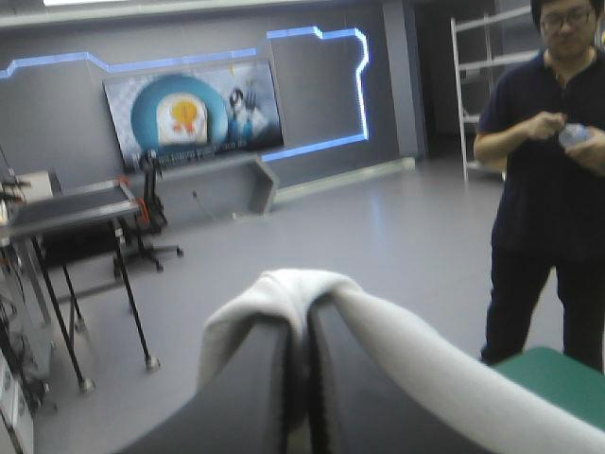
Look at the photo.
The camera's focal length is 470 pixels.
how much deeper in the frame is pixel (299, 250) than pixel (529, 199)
Around 2.82 m, I think.
